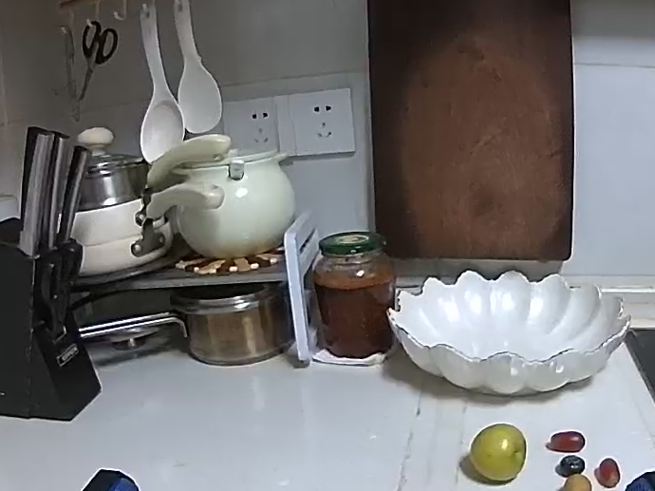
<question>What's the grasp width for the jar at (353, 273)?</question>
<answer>Approximately 94 mm</answer>
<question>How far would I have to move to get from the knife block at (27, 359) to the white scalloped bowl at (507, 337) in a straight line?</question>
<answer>Approximately 590 mm</answer>
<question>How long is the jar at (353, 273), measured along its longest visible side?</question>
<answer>Approximately 154 mm</answer>
